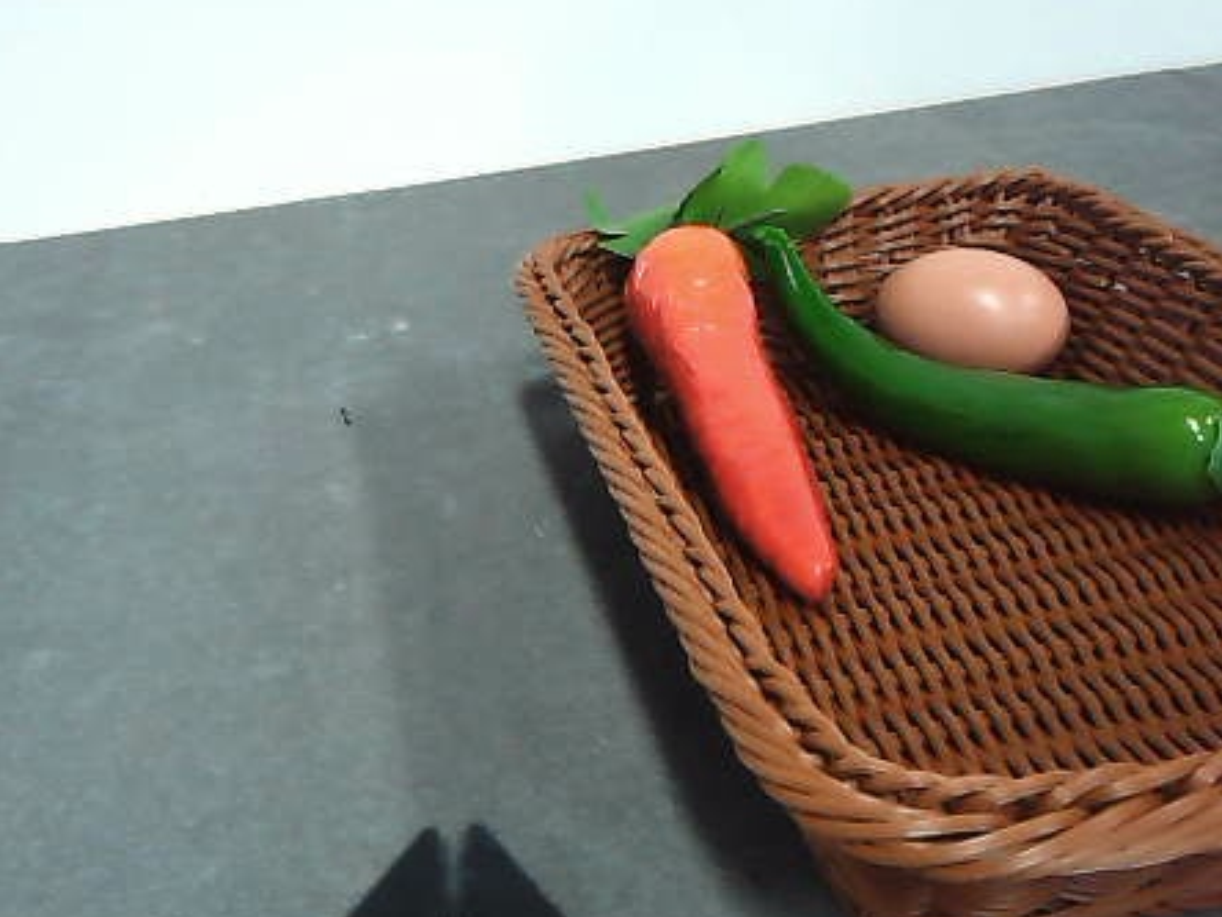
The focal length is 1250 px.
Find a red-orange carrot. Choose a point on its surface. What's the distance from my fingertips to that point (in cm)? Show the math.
Where the fingertips would meet: pixel (465, 861), depth ≈ 12.3 cm
Red-orange carrot: pixel (736, 397), depth ≈ 35.5 cm
Forward = object depth - fingertip depth = 35.5 - 12.3 = 23.2 cm
Right of the fingertips ≈ 7.9 cm
Down from the fingertips ≈ -7.6 cm
Straight-line distance = sqrt(forward^2 + right^2 + down^2) = sqrt(23.2^2 + 7.9^2 + (-7.6)^2) = 25.7 cm
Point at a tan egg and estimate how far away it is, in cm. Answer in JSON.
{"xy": [970, 307], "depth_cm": 39.4}
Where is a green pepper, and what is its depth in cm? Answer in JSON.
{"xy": [997, 414], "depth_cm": 35.9}
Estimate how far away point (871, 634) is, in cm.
31.8
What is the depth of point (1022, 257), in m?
0.433
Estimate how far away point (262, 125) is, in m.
0.687
